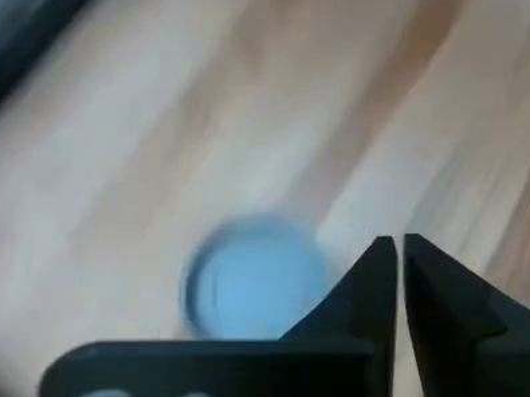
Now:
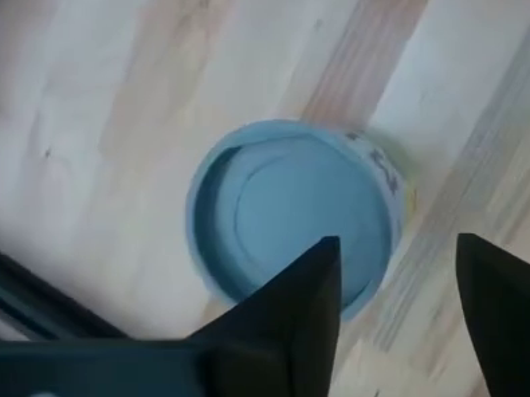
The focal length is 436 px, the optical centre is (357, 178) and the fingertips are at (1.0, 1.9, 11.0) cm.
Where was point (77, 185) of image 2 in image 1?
[30, 266]
